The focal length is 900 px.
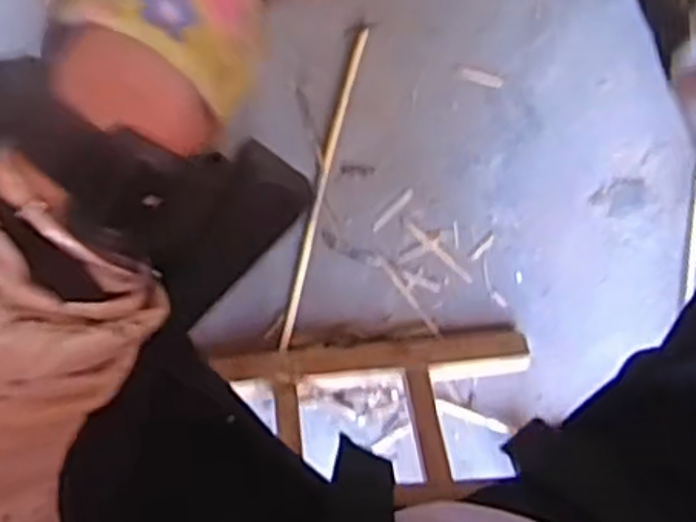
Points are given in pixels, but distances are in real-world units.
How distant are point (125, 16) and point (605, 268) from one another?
2.098ft

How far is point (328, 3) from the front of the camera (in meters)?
0.724

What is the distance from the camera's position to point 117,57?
261 mm

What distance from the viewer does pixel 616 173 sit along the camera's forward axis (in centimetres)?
80.6

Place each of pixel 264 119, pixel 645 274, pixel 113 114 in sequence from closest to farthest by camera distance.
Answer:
pixel 113 114, pixel 264 119, pixel 645 274

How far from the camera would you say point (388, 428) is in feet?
2.683

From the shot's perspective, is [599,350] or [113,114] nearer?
[113,114]

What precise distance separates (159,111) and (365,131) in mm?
508

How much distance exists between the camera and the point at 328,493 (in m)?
0.411

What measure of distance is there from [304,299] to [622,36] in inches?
14.25

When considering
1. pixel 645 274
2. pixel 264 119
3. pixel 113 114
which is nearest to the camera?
pixel 113 114

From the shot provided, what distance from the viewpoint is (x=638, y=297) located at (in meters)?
0.811

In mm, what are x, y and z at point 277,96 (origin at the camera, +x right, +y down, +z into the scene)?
(-58, -136, 736)

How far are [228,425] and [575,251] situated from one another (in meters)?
0.485

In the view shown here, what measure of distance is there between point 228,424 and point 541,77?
49.6cm

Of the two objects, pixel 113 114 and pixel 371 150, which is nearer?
pixel 113 114

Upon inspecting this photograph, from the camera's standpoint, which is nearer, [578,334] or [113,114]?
[113,114]

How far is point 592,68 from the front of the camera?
31.07 inches

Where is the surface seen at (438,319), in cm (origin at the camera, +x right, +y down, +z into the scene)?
(7.9, 5.1, 80.6)

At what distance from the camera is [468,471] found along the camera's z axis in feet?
2.648

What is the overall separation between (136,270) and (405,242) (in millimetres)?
513

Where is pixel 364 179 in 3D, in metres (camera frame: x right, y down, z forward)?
(0.014, -0.071, 0.779)

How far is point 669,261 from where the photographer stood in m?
0.810
